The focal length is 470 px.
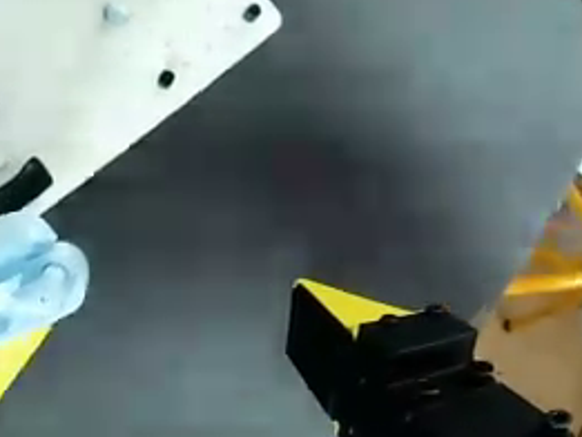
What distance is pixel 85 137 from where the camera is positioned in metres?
0.29

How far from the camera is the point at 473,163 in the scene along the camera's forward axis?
0.41m

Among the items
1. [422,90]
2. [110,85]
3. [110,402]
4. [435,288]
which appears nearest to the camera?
[110,85]

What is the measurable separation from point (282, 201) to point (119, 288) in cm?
13.2

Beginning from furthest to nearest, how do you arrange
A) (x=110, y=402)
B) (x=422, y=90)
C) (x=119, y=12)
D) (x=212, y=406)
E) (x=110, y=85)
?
(x=422, y=90)
(x=212, y=406)
(x=110, y=402)
(x=110, y=85)
(x=119, y=12)

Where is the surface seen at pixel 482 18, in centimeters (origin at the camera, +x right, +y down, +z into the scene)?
(20.0, -17.6, 40.8)

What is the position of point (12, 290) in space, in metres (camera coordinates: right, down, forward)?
(-0.091, 0.028, 0.139)

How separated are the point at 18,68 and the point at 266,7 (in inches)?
7.25

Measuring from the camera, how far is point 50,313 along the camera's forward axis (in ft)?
0.48

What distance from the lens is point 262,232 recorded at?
34.6 centimetres

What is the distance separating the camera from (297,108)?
0.34 metres

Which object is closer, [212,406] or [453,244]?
[212,406]

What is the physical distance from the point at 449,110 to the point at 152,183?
0.26 m

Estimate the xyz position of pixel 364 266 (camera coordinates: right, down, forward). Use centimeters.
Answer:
(6.1, 3.9, 38.1)

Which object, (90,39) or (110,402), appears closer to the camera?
(90,39)

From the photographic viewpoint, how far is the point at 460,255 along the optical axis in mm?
418

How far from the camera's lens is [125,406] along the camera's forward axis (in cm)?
32.7

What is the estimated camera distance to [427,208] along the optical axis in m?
0.40

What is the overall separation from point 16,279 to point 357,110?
28.6 centimetres

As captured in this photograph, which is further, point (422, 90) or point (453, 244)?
point (453, 244)

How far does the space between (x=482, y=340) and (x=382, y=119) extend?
4.125 feet

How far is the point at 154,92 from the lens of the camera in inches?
11.84

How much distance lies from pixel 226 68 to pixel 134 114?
0.238ft
